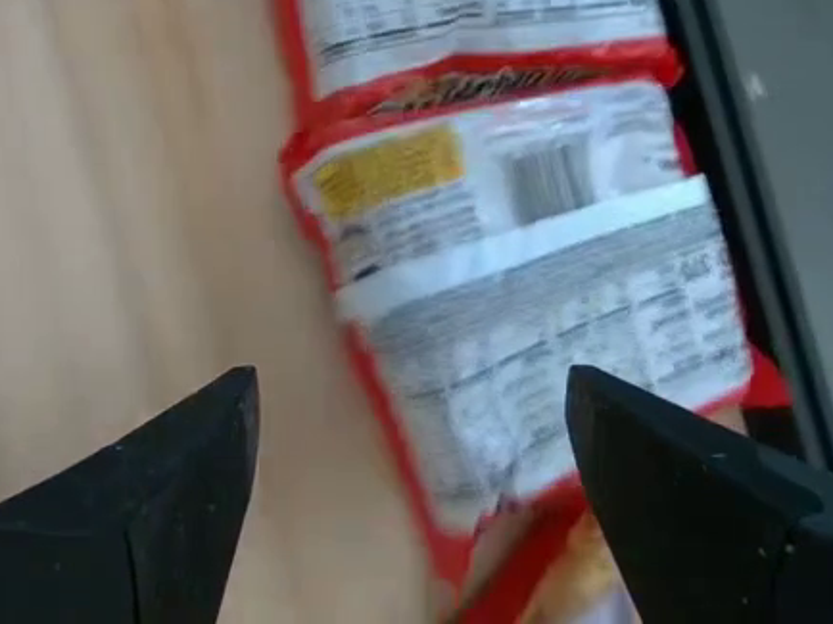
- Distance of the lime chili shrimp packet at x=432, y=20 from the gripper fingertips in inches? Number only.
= 4.1
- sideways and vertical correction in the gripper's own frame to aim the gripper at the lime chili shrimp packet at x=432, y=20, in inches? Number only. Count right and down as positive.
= 0.3, -2.5
